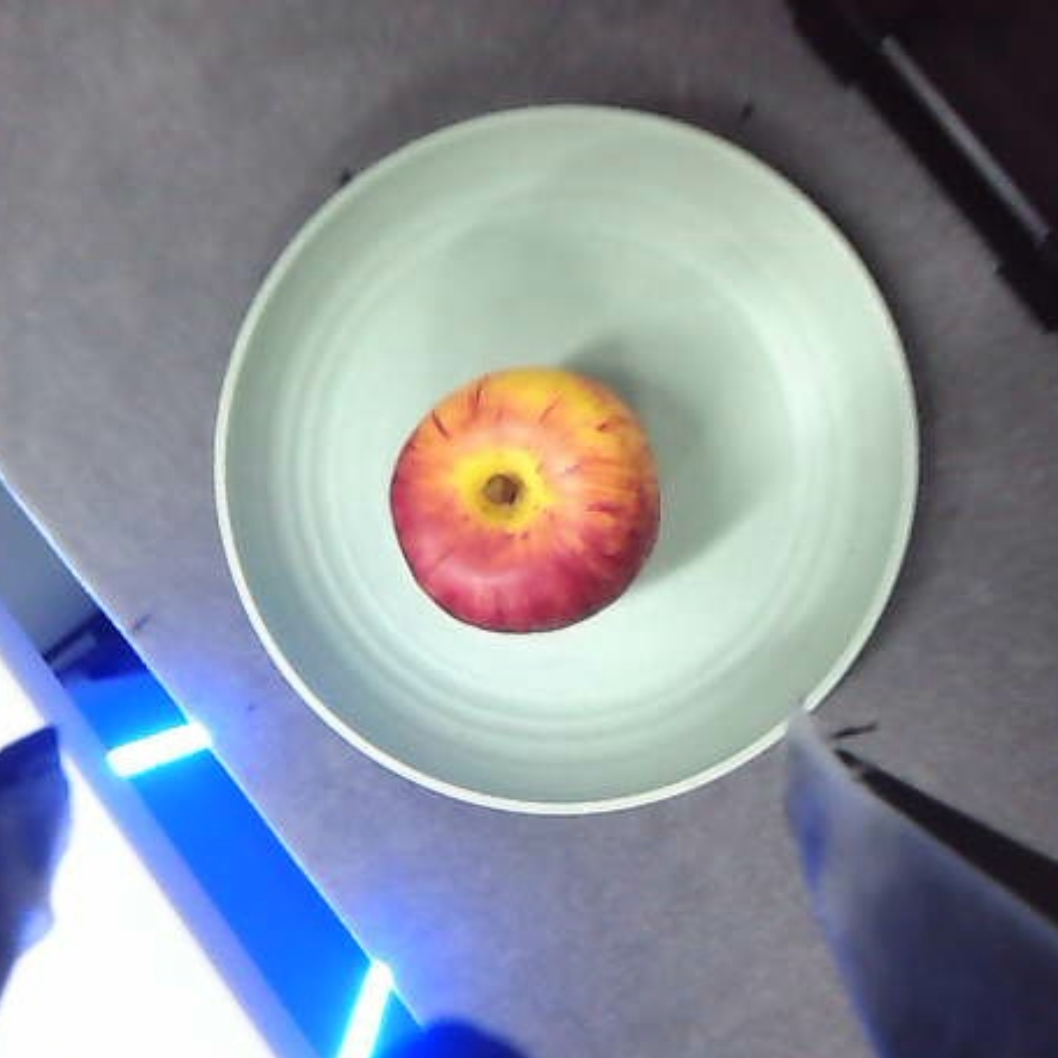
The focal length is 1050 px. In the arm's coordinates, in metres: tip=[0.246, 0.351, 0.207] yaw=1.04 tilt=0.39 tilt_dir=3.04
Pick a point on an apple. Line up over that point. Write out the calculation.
Apple: pixel (526, 482)
Spot straight below the gripper: (534, 632)
Error right in the image ~ 0.002 m
Error up in the image ~ 0.042 m
Image right, in the arm's axes = (cos(yaw), sin(yaw)) = (cos(1.04), sin(1.04)) = (0.506, 0.862)
Image up, in the arm's axes = (-sin(yaw), cos(yaw)) = (-0.862, 0.506)
Move = error right * image right + error up * image up = 0.002 * (0.506, 0.862) + 0.042 * (-0.862, 0.506) = (-0.035, 0.023) m
New position = tip + move = (0.246, 0.351) + (-0.035, 0.023) = (0.211, 0.374) m
Length of the move = sqrt((-0.035)**2 + 0.023**2) = 0.042 m
Already lined up (within 0.02 m)? 0.042 >= 0.02, so no
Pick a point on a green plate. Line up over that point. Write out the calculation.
Green plate: pixel (605, 242)
Spot straight below the gripper: (534, 632)
Error right in the image ~ 0.020 m
Error up in the image ~ 0.115 m
Image right, in the arm's axes = (cos(yaw), sin(yaw)) = (cos(1.04), sin(1.04)) = (0.506, 0.862)
Image up, in the arm's axes = (-sin(yaw), cos(yaw)) = (-0.862, 0.506)
Move = error right * image right + error up * image up = 0.020 * (0.506, 0.862) + 0.115 * (-0.862, 0.506) = (-0.089, 0.075) m
New position = tip + move = (0.246, 0.351) + (-0.089, 0.075) = (0.157, 0.426) m
Length of the move = sqrt((-0.089)**2 + 0.075**2) = 0.116 m
Already lined up (within 0.02 m)? 0.116 >= 0.02, so no
